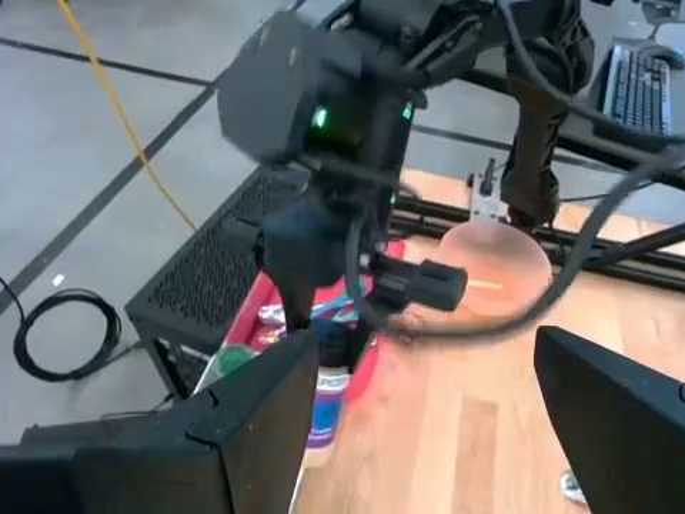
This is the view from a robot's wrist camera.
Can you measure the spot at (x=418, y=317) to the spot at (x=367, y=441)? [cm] 18 centimeters.
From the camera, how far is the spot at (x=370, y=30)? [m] 0.29 meters.
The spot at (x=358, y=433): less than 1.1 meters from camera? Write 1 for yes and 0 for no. 1
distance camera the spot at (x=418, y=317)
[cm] 64 centimeters.
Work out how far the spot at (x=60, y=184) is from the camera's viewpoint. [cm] 217 centimeters.
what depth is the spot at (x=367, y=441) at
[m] 0.56 meters.
